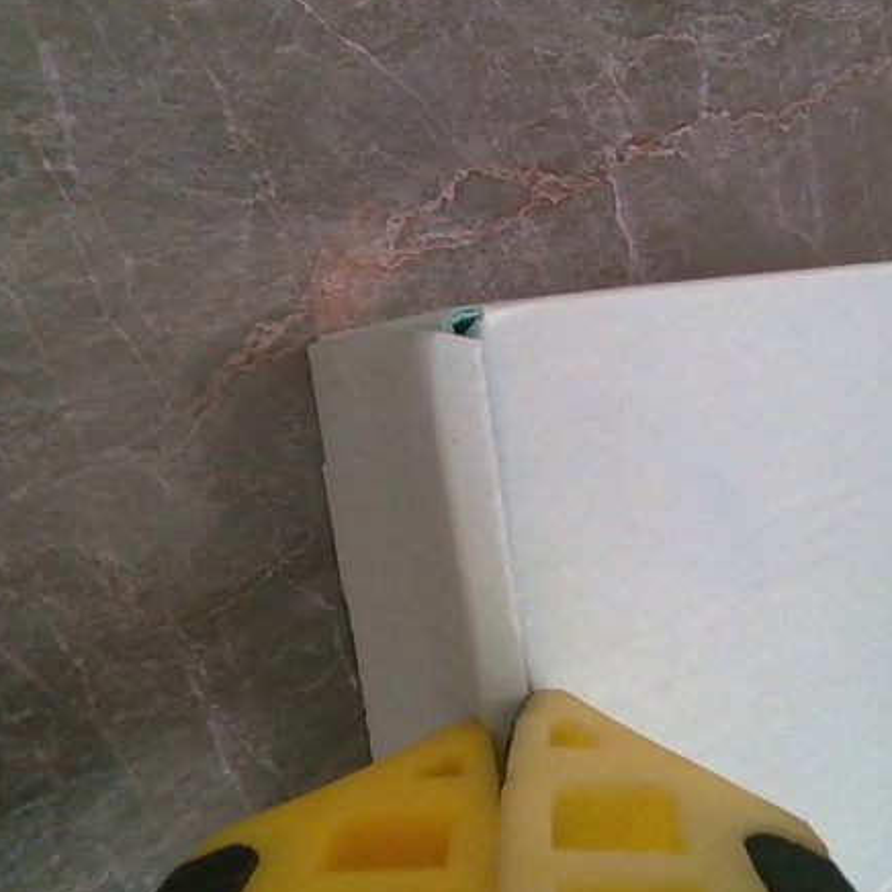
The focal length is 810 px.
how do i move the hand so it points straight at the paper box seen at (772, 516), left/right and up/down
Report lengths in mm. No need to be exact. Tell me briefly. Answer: That's 39 mm right and 13 mm up.
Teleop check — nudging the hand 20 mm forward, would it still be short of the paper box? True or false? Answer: True
